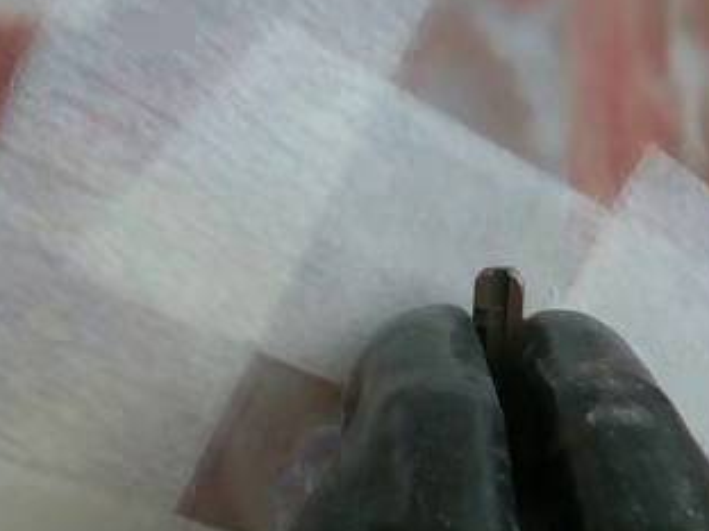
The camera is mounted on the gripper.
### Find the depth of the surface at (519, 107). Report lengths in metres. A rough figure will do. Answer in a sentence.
From the lens, the surface at (519, 107) is about 0.10 metres away.

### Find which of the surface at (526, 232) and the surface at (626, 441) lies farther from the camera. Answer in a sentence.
Looking at the surface at (526, 232) and the surface at (626, 441), the one further back is the surface at (526, 232).

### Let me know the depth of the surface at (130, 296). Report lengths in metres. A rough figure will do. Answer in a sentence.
The surface at (130, 296) lies at roughly 0.10 metres from the camera.

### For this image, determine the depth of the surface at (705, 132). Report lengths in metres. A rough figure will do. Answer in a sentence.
The surface at (705, 132) lies at roughly 0.11 metres from the camera.

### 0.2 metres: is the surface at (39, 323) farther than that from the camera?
nope

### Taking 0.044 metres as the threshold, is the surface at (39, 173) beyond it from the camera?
yep

